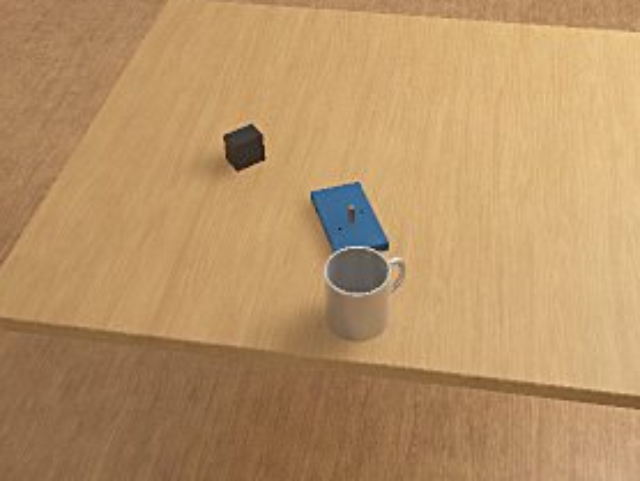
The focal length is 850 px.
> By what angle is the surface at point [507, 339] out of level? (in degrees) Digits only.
0
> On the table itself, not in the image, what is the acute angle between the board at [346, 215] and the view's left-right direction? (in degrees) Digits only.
74
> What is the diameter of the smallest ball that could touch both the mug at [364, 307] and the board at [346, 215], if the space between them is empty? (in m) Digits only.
0.065
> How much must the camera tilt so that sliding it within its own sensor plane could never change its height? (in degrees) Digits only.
45
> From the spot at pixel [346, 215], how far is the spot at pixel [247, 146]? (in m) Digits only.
0.215
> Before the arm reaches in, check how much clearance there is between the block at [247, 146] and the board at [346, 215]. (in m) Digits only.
0.128
